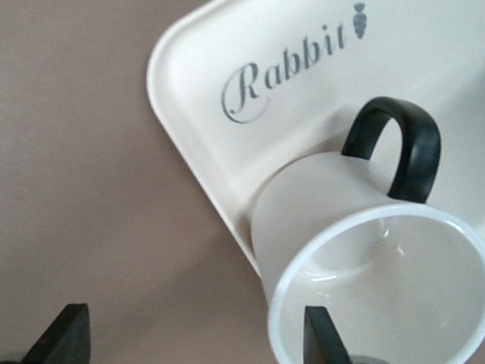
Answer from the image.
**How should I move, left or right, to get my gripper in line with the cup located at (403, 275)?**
right

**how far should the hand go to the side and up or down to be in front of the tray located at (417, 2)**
right: 10.7 cm, up: 13.9 cm

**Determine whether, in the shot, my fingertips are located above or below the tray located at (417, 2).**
below

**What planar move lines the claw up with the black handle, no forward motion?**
right: 8.6 cm, up: 6.6 cm

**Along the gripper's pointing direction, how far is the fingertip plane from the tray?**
about 7.2 cm

